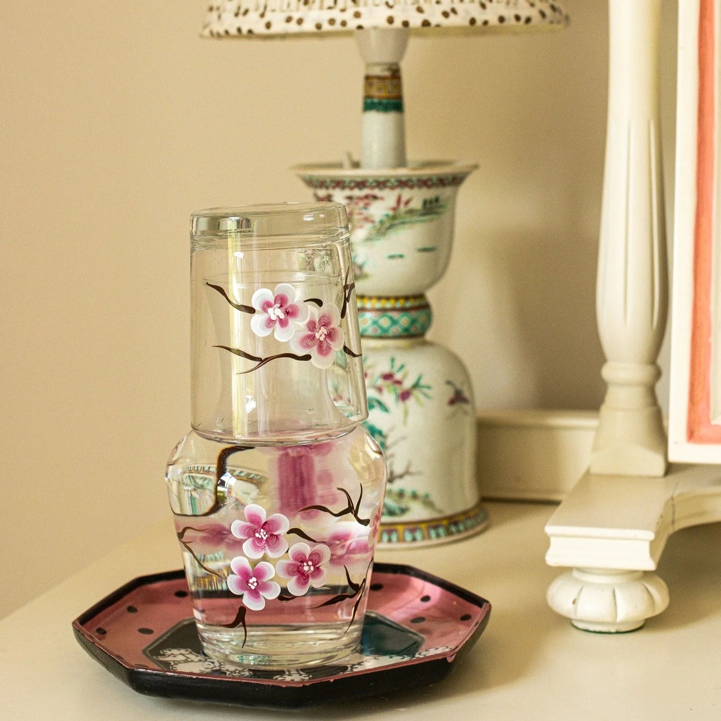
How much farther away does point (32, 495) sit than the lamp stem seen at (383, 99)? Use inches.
8.3
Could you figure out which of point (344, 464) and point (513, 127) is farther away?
point (513, 127)
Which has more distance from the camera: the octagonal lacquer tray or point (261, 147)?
point (261, 147)
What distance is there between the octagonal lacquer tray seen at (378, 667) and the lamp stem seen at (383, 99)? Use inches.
13.3
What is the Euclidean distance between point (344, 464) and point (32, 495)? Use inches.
18.3
